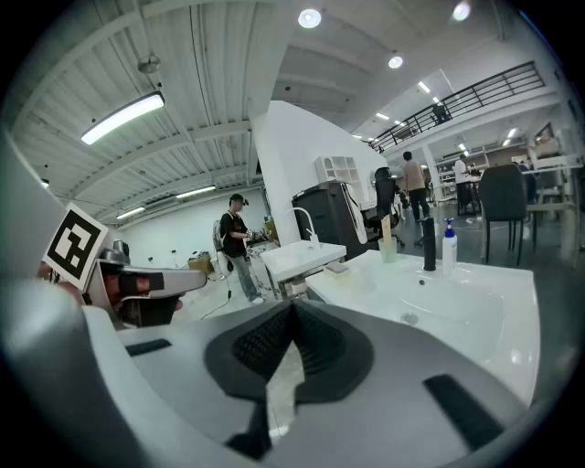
Which is farther out, pixel (x=394, y=312) or pixel (x=355, y=110)? -> pixel (x=355, y=110)
What depth does the camera see pixel (x=259, y=321) at? -> 0.069 m
Tell me the distance from the viewpoint to pixel (x=231, y=257). -> 1.807 m
How much further from the camera does pixel (x=357, y=212) appear to be than pixel (x=260, y=312)? -> 1.410 m
What depth would a depth sensor at the camera report for pixel (x=389, y=324)? -> 0.055 m
